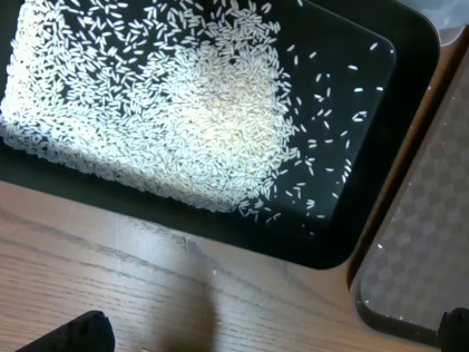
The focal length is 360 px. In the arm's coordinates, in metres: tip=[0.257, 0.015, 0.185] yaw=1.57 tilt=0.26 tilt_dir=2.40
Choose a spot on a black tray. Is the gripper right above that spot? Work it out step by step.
Black tray: pixel (334, 28)
Spot straight below the gripper: (229, 180)
Offset right in the picture ~ 0.078 m
Offset up in the picture ~ 0.110 m
Picture right, in the arm's axes = (cos(yaw), sin(yaw)) = (cos(1.57), sin(1.57)) = (0.001, 1.000)
Picture up, in the arm's axes = (-sin(yaw), cos(yaw)) = (-1.000, 0.001)
Move = offset right * picture right + offset up * picture up = 0.078 * (0.001, 1.000) + 0.110 * (-1.000, 0.001) = (-0.110, 0.078) m
Target = tip + move = (0.257, 0.015) + (-0.110, 0.078) = (0.147, 0.093) m
Distance to move = sqrt((-0.110)**2 + 0.078**2) = 0.135 m
Lined up (within 0.02 m)? 0.135 >= 0.02, so no
